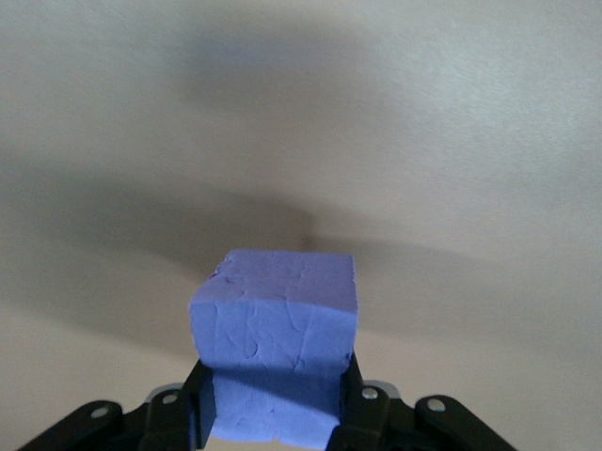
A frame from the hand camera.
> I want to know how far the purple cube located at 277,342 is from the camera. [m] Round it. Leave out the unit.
0.12
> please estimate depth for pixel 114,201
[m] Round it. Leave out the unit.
0.23
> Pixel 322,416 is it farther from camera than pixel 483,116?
no
